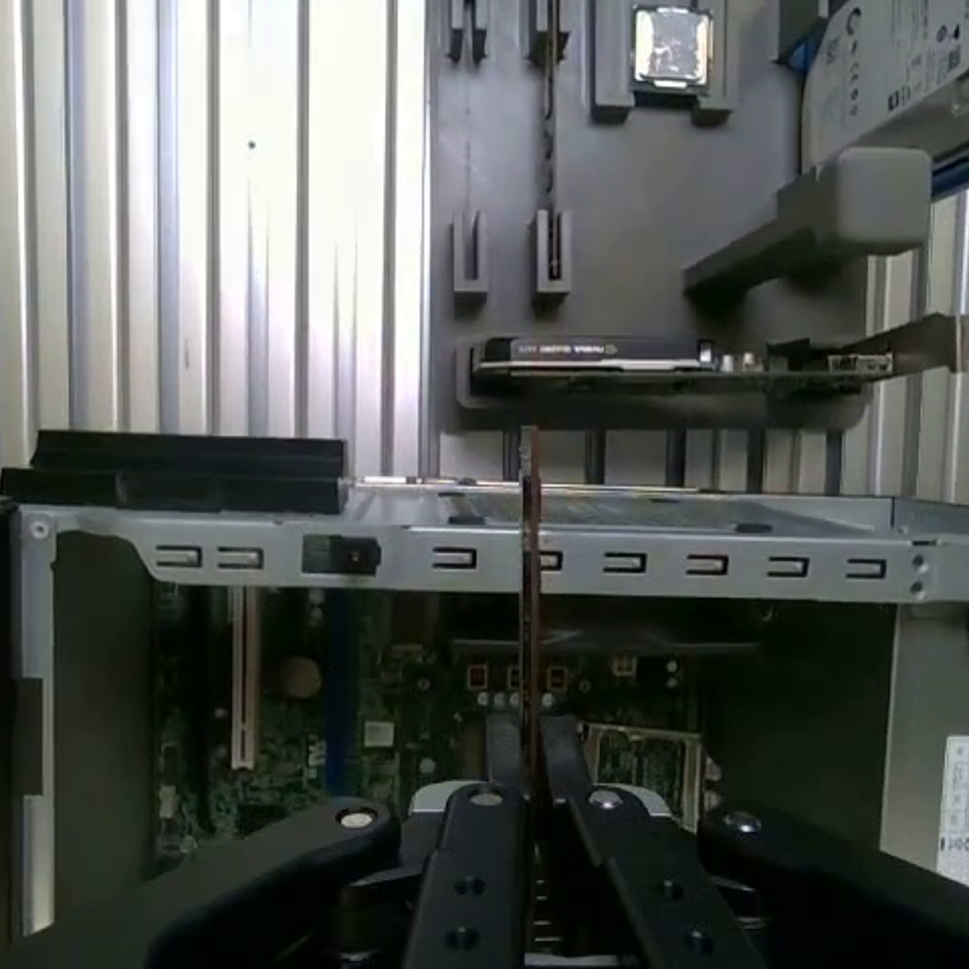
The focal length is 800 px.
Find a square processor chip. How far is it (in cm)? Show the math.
Position in the image: (669, 35)
Edges: (635, 47), (711, 51)
Apparent span = √((711 - 635)² + (51 - 47)²) = 76 px
Actual span ≈ 3.4 cm
Depth = focal length × actual span / apparent span = 800 × 3.4 / 76 = 35.8 cm
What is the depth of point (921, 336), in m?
0.278
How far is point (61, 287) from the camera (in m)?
0.353
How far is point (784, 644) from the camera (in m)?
0.300
